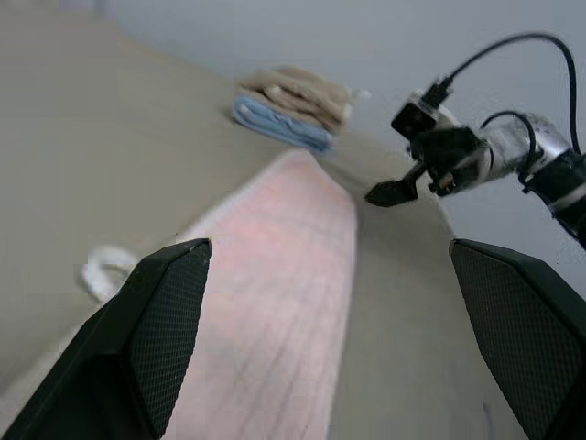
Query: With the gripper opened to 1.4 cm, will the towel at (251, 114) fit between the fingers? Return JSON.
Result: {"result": false}
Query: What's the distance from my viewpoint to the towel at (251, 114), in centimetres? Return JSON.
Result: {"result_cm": 48.3}
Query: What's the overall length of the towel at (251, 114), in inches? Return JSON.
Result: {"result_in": 5.5}
